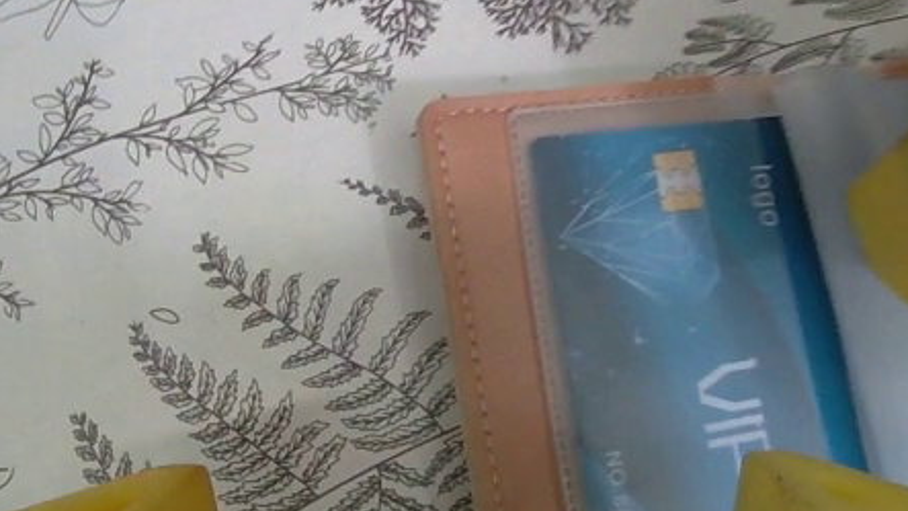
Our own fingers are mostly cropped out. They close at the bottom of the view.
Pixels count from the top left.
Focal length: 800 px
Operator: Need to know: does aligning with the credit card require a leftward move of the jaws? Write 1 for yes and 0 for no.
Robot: 0
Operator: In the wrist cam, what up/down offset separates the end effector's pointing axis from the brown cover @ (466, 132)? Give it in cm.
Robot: 2.1 cm up
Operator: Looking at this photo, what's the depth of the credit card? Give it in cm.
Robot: ~14.1 cm
